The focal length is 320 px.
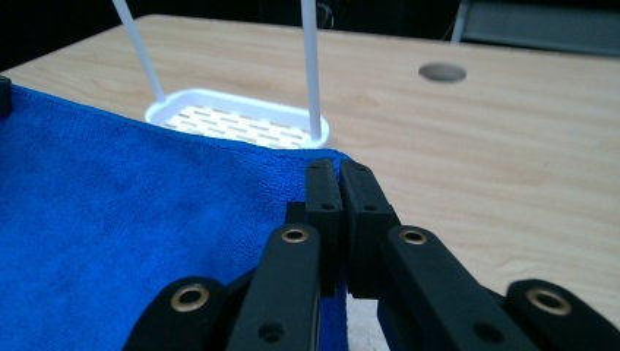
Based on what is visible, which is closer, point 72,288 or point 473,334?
point 473,334

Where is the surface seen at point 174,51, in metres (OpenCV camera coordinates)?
(-0.190, -0.174, 0.445)

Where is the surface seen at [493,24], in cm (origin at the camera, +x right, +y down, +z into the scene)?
(77.2, -63.4, 132.3)

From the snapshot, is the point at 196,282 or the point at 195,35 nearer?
the point at 196,282

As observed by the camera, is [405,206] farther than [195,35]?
No

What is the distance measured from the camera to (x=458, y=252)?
0.594 feet

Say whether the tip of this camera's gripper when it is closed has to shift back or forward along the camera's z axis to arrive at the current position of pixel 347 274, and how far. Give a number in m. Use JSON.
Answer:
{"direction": "back", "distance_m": 0.031}

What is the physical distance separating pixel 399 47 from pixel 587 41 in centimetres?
130.3

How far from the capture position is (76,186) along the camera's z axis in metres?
0.204

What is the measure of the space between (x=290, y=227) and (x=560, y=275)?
6.71 inches

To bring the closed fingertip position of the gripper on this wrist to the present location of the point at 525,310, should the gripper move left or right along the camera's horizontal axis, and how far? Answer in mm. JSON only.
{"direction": "right", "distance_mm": 28}

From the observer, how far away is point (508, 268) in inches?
6.76

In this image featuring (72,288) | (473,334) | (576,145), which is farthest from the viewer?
(576,145)

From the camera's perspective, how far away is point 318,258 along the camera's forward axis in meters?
0.064

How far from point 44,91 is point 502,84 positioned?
518 millimetres

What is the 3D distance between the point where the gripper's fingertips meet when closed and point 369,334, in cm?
8.3

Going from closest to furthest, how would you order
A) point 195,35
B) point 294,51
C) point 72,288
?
point 72,288
point 294,51
point 195,35

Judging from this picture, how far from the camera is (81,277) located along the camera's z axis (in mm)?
177

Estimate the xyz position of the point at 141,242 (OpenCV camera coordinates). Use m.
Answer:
(-0.094, 0.037, 0.177)

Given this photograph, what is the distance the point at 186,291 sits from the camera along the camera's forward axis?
0.058 meters

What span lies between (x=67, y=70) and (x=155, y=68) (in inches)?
5.04

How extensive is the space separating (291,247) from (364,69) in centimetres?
33.0

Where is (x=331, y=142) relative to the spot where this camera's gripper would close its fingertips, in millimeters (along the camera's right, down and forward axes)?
(9, -34, 153)

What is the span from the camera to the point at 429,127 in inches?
10.63

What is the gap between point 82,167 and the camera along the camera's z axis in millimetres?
207

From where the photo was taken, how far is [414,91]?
316mm

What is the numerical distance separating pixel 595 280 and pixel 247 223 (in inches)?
7.10
